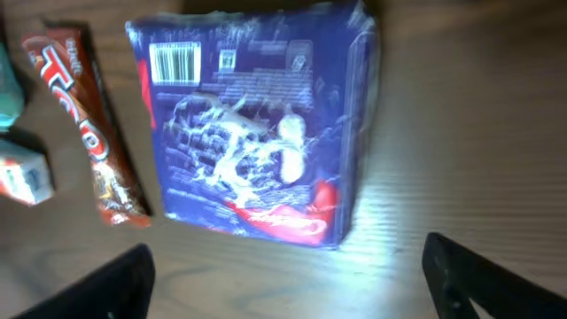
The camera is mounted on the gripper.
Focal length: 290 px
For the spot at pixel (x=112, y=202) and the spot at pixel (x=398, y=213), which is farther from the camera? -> the spot at pixel (x=112, y=202)
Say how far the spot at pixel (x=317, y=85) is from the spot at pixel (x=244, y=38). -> approx. 4.0 cm
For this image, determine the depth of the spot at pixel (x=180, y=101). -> approx. 15.3 cm
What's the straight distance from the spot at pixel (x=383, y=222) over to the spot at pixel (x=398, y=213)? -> approx. 1.3 cm
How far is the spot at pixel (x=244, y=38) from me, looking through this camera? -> approx. 13.4 cm
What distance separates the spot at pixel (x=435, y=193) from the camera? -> approx. 18.3 cm
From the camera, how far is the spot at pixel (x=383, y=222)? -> approx. 20.3 cm
